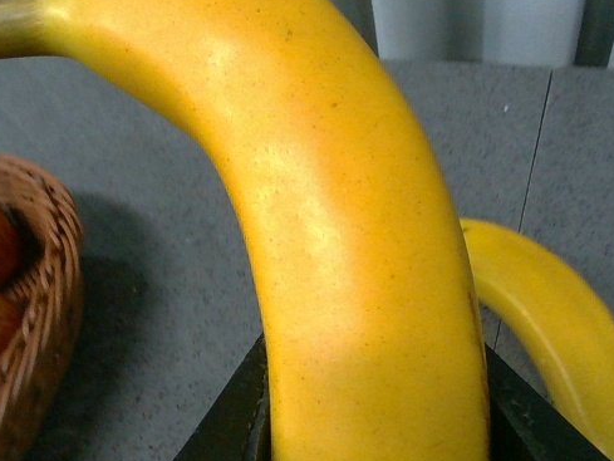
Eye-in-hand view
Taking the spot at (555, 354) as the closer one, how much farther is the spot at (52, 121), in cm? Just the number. 28.1
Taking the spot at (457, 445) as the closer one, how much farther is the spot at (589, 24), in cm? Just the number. 28.7
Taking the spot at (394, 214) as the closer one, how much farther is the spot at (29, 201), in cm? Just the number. 25.5
